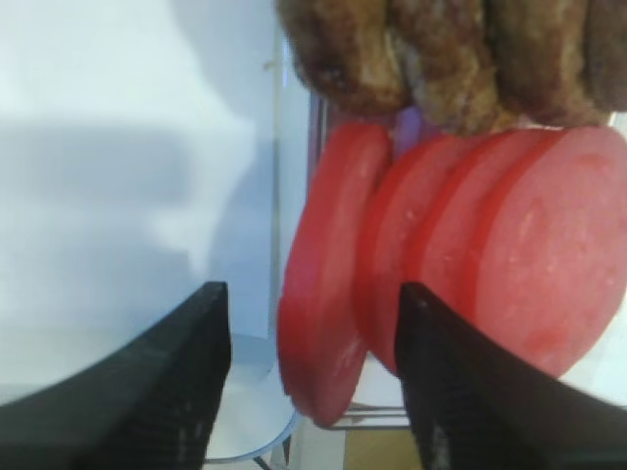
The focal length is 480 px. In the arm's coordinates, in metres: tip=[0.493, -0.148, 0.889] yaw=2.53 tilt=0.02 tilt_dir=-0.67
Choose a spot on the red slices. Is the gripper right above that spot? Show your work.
Red slices: at (328, 284)
Spot straight below the gripper: (315, 352)
Error right in the image ~ 0.003 m
Error up in the image ~ 0.024 m
Image right, in the arm's axes = (cos(yaw), sin(yaw)) = (cos(2.53), sin(2.53)) = (-0.819, 0.574)
Image up, in the arm's axes = (-sin(yaw), cos(yaw)) = (-0.574, -0.819)
Move = error right * image right + error up * image up = 0.003 * (-0.819, 0.574) + 0.024 * (-0.574, -0.819) = (-0.016, -0.018) m
Goal = tip + move = (0.493, -0.148) + (-0.016, -0.018) = (0.477, -0.166) m
Distance to move = sqrt((-0.016)**2 + (-0.018)**2) = 0.024 m
Lined up (within 0.02 m)? 0.024 >= 0.02, so no
